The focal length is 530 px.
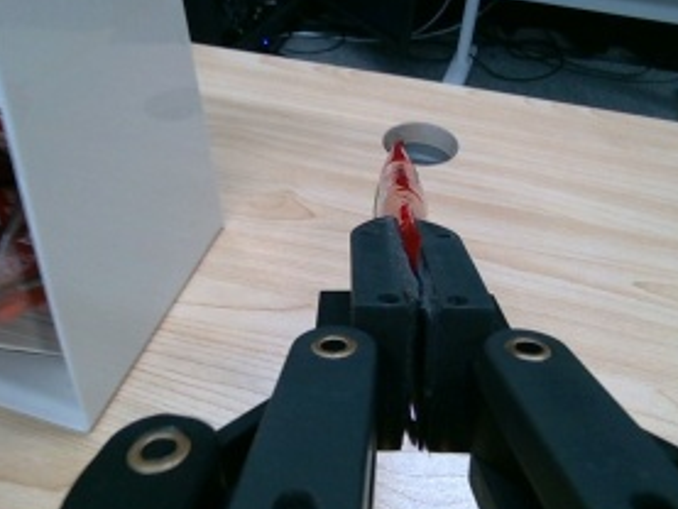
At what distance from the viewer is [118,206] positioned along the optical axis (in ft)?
0.654

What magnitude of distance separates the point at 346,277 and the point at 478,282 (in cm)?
18.6

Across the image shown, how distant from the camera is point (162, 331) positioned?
0.247 metres

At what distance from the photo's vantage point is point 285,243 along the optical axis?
287mm

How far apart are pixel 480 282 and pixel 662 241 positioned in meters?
0.258

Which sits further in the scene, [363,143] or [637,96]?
[637,96]

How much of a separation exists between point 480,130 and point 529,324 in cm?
16.5

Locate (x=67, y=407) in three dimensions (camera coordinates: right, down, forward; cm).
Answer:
(-11.0, 6.2, 21.8)

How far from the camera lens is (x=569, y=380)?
6.6cm

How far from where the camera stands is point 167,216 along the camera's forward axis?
0.234 m

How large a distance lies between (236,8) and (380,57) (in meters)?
0.505

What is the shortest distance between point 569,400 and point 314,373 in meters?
0.031

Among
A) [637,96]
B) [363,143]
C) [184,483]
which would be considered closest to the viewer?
[184,483]

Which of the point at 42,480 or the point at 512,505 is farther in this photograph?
the point at 42,480

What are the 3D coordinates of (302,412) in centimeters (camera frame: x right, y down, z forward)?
(-0.4, 1.8, 6.2)

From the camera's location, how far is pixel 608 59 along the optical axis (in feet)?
5.899

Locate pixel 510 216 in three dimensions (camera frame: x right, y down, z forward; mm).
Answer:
(99, -22, 303)

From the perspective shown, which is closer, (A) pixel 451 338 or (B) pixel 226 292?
(A) pixel 451 338

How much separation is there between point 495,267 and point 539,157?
0.109m

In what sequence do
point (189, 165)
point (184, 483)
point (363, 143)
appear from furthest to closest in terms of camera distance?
1. point (363, 143)
2. point (189, 165)
3. point (184, 483)

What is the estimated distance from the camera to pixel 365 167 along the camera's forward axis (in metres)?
0.334

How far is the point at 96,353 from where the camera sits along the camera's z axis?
8.10 inches

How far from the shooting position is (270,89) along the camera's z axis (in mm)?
400
